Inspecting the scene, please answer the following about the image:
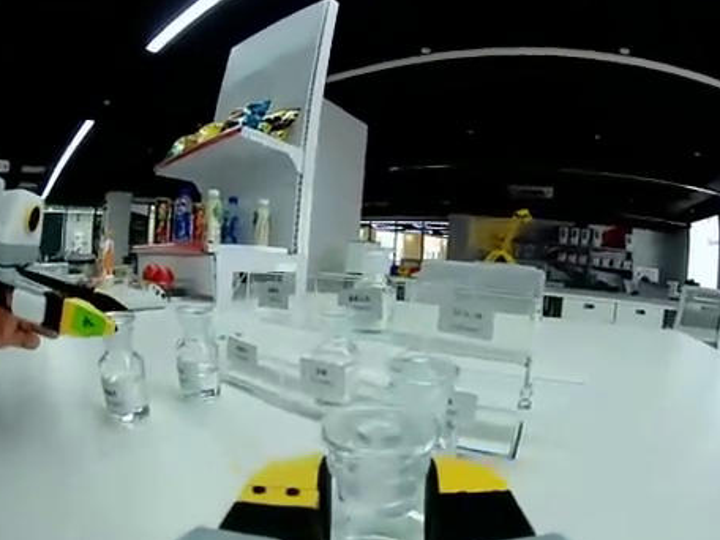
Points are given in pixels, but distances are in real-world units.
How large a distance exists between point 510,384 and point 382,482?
7.70 inches

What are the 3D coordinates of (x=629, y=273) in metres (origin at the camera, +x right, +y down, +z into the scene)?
(4.156, -0.038, 3.939)

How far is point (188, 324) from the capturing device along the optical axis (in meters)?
0.28

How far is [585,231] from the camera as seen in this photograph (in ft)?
14.42

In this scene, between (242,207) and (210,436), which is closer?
(210,436)

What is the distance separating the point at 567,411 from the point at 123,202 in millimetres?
7669

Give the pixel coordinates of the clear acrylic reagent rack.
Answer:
[471, 332]

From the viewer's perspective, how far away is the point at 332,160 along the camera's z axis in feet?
10.85

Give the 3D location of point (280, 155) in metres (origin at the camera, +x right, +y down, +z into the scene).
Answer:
(-0.282, -0.405, 1.103)

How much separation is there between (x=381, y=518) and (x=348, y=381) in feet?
0.64

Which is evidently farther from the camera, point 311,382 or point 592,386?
point 592,386

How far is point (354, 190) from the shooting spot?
3659mm

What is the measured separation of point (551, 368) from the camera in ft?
1.39

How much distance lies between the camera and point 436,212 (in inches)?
204.12

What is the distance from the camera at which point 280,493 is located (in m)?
0.07

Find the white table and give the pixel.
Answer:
[684,439]

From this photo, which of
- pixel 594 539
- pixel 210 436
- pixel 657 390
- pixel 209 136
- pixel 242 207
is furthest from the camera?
pixel 242 207

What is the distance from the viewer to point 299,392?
0.986 feet

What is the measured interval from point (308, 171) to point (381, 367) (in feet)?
3.44
